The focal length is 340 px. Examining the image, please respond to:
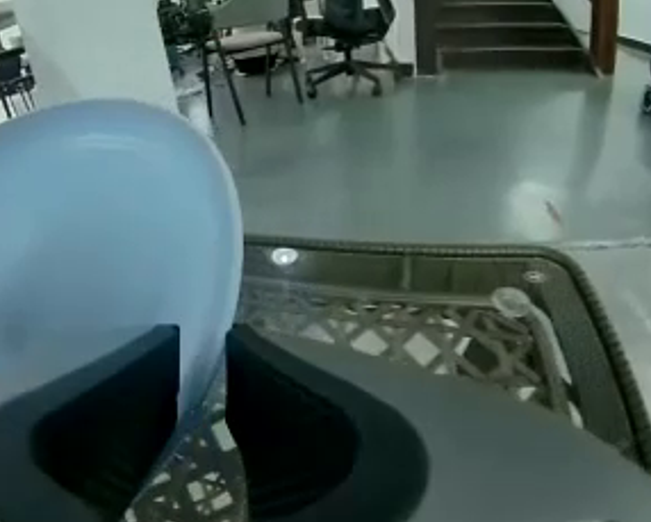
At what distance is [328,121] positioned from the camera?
1640 mm

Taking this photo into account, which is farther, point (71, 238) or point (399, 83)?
point (399, 83)

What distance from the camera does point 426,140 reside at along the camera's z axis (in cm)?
143.1

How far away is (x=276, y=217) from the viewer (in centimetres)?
105.9

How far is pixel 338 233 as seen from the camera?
0.999 metres

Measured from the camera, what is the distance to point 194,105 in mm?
2041

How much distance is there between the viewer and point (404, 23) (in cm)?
198.8

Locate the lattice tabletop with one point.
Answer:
(438, 331)

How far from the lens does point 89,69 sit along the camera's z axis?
488 millimetres

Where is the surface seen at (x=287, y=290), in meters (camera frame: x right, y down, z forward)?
(-0.033, 0.027, 0.320)

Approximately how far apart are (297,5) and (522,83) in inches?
58.17

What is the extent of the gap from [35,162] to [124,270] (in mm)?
88

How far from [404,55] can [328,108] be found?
2.788 feet

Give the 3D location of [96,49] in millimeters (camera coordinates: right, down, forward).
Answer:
(-431, -402, 478)

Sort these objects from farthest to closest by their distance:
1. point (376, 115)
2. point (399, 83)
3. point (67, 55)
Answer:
point (399, 83) → point (376, 115) → point (67, 55)

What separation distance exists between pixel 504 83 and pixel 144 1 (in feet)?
7.042

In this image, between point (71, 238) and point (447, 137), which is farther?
point (447, 137)

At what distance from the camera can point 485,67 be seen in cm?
225.3
